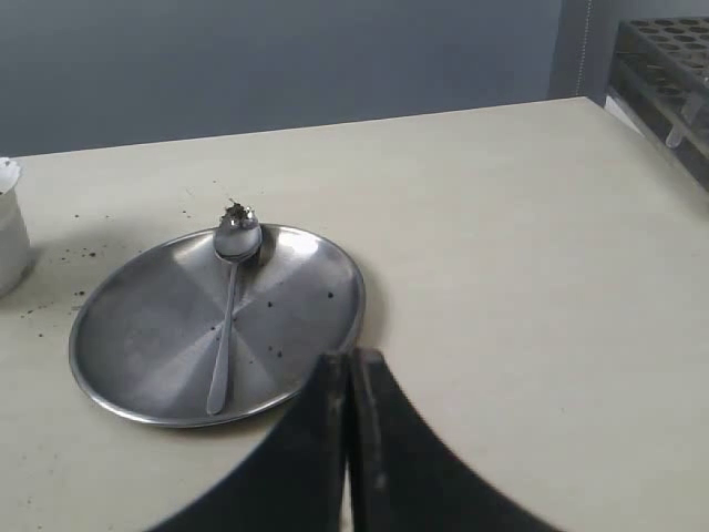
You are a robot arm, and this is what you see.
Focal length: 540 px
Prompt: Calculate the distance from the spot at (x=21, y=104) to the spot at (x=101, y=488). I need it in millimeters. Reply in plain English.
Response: The distance is about 764 millimetres.

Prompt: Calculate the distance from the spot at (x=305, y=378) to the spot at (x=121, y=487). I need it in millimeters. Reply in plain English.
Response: The distance is about 114 millimetres.

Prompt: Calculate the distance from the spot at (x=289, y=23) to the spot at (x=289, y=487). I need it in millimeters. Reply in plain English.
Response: The distance is about 892 millimetres.

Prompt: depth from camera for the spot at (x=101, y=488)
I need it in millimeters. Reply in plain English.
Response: Estimated at 295 millimetres.

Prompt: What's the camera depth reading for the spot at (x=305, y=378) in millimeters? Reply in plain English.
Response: Roughly 338 millimetres from the viewpoint.

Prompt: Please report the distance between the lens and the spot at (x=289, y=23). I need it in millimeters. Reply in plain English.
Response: Somewhere near 871 millimetres.

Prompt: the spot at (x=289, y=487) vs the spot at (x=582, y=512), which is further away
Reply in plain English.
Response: The spot at (x=582, y=512) is more distant.

